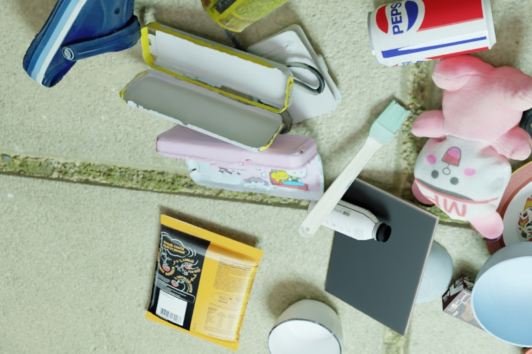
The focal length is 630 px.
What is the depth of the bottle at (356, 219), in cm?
83.9
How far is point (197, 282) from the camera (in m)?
0.96
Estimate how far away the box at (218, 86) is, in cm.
75.4
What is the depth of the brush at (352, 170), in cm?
81.0
